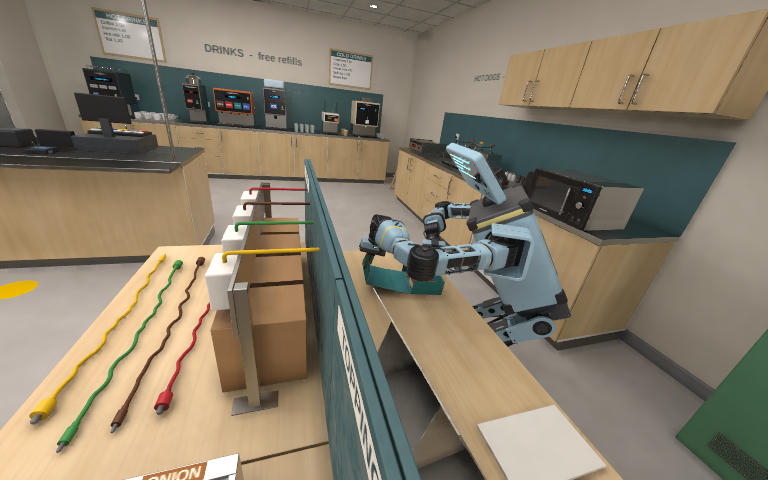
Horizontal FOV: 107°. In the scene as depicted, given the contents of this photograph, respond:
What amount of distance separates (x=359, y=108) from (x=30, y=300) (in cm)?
486.3

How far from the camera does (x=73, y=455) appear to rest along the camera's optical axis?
0.553 m

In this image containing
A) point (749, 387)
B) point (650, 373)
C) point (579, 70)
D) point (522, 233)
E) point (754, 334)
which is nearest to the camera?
point (522, 233)

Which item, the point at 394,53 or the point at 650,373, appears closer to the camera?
the point at 650,373

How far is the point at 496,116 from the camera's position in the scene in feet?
11.775

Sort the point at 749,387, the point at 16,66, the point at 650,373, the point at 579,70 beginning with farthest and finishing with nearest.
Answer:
the point at 16,66 → the point at 579,70 → the point at 650,373 → the point at 749,387

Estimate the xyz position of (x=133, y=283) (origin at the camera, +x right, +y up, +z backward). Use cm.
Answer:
(-90.4, -15.7, -103.4)

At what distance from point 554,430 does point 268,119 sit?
575.0cm

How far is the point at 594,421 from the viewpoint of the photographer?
1.611m

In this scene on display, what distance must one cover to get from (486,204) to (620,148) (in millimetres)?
1812

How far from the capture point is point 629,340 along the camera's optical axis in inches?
87.40

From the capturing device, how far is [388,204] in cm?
481.7

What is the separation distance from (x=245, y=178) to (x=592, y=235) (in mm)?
5301

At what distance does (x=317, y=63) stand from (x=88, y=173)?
4.398 metres

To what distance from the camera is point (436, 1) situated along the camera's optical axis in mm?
3882

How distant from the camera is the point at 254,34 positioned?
493.0 cm

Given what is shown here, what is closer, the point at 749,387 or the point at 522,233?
the point at 522,233

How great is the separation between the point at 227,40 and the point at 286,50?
948 millimetres

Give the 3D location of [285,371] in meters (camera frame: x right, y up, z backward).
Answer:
(-0.249, -0.332, -0.725)

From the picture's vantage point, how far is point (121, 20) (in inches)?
172.90

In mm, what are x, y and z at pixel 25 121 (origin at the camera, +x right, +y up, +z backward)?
(-5035, 1664, -4026)

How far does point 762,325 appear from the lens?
1.595 meters
